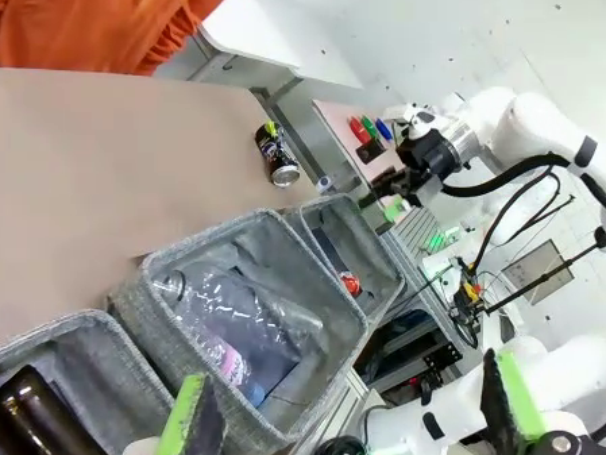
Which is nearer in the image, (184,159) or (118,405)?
(118,405)

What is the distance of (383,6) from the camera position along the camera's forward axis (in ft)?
9.508

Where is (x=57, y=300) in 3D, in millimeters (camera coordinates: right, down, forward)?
(-235, 67, 425)

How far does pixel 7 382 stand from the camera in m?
0.298

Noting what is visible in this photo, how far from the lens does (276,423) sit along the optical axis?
51.2cm

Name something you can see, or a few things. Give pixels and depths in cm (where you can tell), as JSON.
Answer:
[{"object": "black can", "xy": [277, 151], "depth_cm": 94.5}, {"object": "basket", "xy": [325, 212]}]

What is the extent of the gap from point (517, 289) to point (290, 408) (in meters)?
2.216

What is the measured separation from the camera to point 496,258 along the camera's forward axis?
256.7cm

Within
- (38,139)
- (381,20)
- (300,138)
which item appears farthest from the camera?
(300,138)

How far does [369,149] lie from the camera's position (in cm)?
196.5

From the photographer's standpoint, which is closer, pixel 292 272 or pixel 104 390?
pixel 104 390

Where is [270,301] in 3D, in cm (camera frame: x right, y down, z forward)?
(-4.6, 10.5, 68.6)

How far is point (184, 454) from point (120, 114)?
2.133 feet

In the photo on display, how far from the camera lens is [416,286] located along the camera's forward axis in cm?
189.9

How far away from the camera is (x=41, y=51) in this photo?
73.9cm

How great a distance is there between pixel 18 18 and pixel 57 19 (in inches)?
2.85

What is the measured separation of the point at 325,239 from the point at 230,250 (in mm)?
331

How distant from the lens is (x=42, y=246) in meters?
0.444
